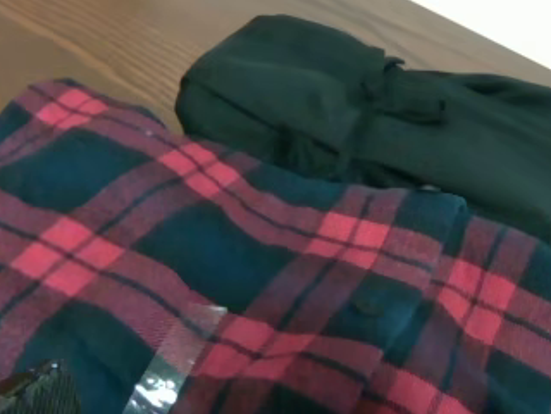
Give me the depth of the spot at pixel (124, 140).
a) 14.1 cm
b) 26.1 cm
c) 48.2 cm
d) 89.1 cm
b
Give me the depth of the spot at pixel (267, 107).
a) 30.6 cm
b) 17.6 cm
a
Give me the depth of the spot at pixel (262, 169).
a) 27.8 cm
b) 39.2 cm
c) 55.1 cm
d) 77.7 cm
a
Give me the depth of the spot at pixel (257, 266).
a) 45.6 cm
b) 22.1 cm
b
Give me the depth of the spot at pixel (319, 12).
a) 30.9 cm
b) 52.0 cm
b
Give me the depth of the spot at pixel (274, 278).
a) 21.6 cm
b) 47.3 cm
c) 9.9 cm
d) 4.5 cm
a
